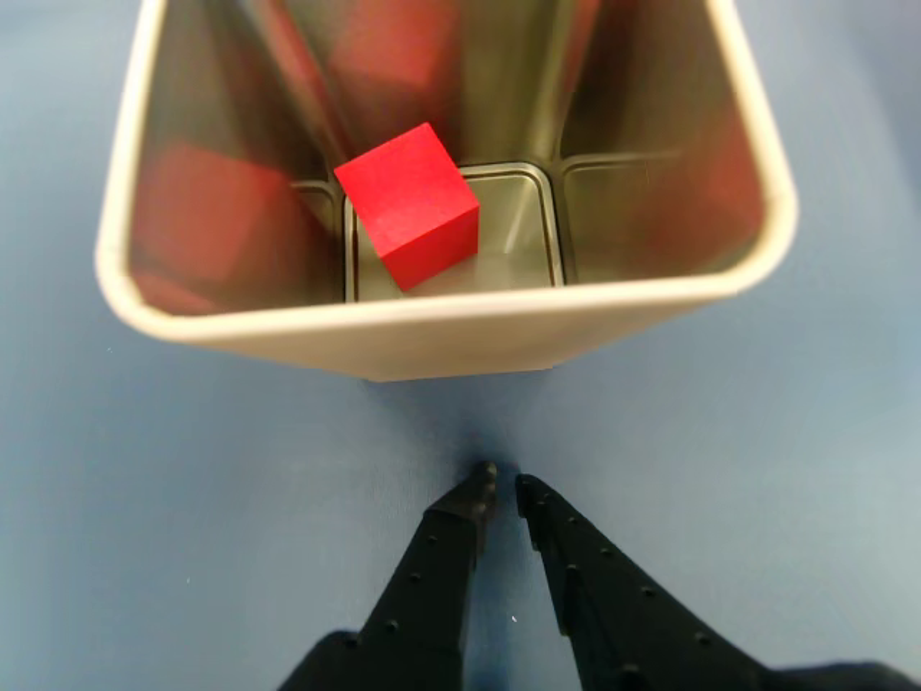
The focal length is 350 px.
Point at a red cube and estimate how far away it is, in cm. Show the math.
Pixel: (418, 208)
Opposite edges: (367, 231), (464, 180)
Size in pixels = sqrt((464 - 367)^2 + (231 - 180)^2) = 110 px
Real size ≈ 3.4 cm
Depth = focal length * real size / size in pixels = 350 * 3.4 / 110 = 10.8 cm
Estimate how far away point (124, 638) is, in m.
0.133
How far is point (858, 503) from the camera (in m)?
0.129
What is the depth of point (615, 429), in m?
0.136
